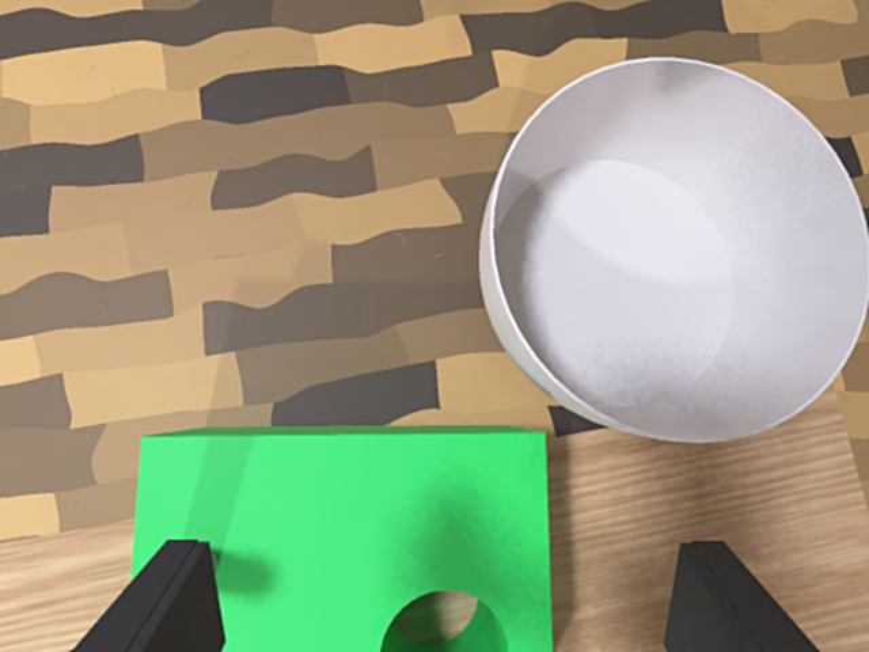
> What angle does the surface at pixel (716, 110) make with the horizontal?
86°.
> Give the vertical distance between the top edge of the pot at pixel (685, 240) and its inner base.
0.071 metres.
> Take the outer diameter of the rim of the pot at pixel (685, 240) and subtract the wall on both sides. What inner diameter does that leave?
0.161 metres.
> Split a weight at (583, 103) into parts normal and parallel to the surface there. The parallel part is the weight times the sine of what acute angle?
86°.
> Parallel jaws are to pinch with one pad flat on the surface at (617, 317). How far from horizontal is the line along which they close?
90°.
